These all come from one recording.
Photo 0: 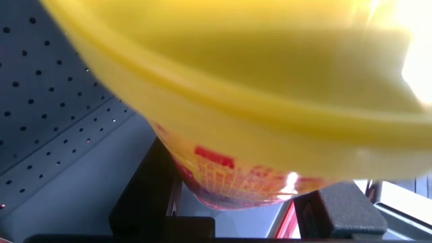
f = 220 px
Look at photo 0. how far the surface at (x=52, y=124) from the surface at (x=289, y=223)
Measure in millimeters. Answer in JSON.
{"value_mm": 317}
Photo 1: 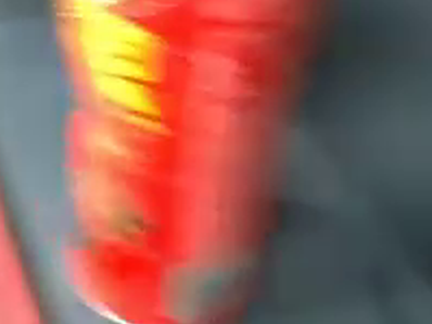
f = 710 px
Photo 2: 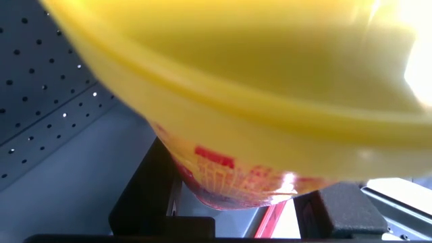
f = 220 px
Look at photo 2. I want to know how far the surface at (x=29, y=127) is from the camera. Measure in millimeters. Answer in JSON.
{"value_mm": 269}
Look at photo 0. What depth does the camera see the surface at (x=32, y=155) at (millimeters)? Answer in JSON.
{"value_mm": 267}
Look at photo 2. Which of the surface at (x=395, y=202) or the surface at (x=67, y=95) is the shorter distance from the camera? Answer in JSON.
{"value": "surface at (x=67, y=95)"}
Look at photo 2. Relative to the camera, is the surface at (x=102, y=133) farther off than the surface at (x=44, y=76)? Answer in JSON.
{"value": true}
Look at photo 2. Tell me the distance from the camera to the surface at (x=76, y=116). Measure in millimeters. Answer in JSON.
{"value_mm": 315}
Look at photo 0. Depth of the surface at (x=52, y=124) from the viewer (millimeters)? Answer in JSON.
{"value_mm": 274}
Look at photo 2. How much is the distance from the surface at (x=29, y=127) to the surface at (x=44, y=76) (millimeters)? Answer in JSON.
{"value_mm": 67}
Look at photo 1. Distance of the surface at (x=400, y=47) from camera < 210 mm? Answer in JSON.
{"value": false}
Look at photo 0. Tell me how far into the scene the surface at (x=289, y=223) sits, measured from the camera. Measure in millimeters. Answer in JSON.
{"value_mm": 265}
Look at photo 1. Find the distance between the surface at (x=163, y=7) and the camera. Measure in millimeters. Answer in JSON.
{"value_mm": 158}
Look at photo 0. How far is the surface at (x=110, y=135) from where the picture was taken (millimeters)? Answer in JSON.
{"value_mm": 348}
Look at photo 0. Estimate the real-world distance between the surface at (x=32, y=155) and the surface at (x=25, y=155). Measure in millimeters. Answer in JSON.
{"value_mm": 7}
